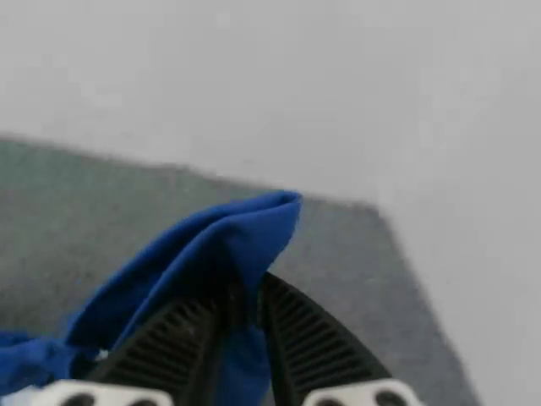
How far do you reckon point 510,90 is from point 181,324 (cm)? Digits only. 58.3
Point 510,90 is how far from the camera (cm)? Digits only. 52.9
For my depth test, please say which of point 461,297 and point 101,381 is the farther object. point 461,297
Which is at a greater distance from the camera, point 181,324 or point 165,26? point 165,26
